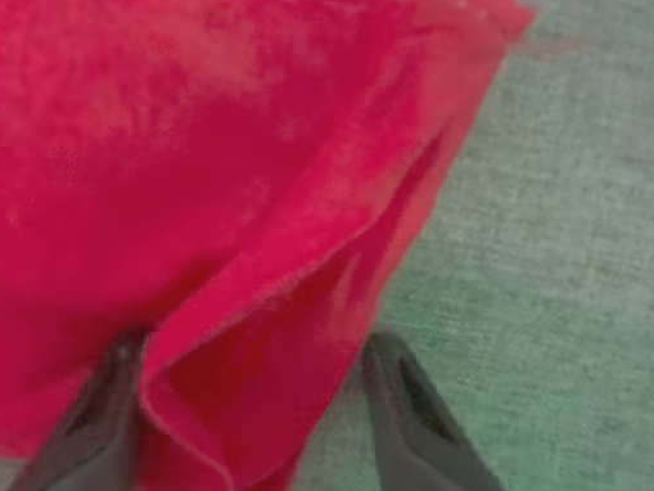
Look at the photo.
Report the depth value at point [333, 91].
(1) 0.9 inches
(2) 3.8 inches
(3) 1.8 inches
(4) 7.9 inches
2
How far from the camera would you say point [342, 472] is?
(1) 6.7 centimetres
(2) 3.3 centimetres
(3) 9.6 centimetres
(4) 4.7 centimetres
3
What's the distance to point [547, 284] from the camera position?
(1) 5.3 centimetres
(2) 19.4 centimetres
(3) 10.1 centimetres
3
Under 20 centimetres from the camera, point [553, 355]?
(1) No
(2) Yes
2
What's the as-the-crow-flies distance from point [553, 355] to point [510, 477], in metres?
0.020 metres
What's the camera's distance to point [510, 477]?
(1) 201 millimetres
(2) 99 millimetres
2
